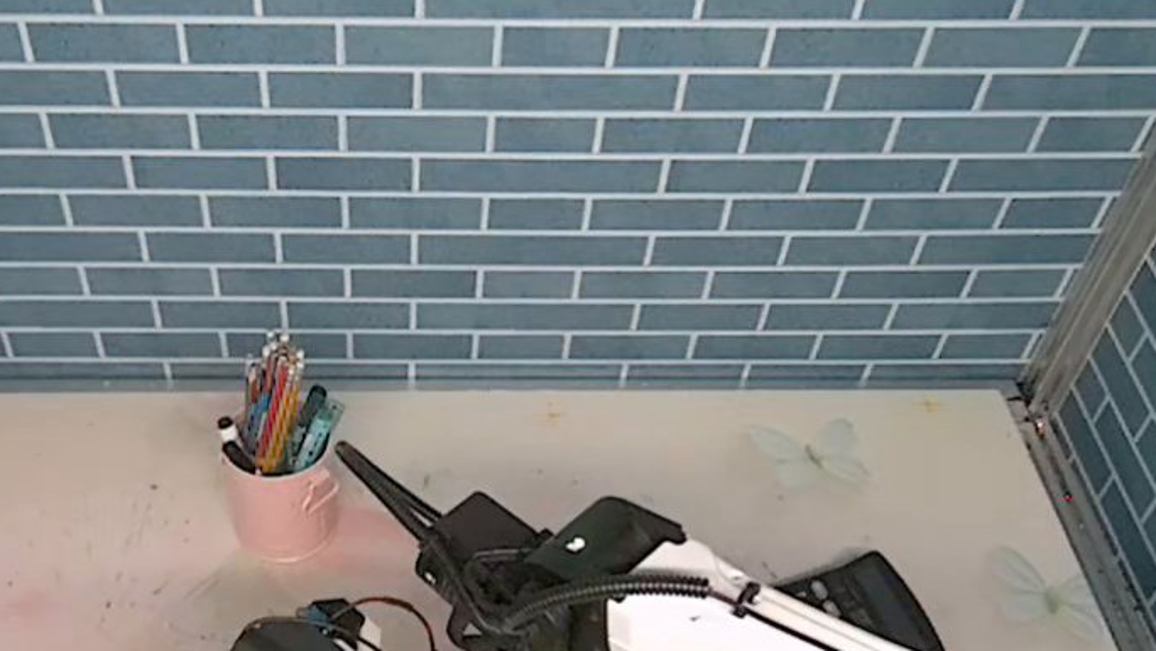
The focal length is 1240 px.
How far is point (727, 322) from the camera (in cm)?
121.4
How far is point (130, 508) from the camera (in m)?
1.132
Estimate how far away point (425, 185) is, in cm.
108.9
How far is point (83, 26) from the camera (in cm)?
97.6
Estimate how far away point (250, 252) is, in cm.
114.5
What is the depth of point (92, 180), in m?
1.088
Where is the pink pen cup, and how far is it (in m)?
(284, 516), 1.055 m
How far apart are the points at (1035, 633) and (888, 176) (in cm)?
41.4
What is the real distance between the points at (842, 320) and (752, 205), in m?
0.182
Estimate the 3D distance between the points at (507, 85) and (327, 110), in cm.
15.0
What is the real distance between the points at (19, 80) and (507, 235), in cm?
43.4
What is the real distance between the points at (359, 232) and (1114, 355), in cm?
71.8
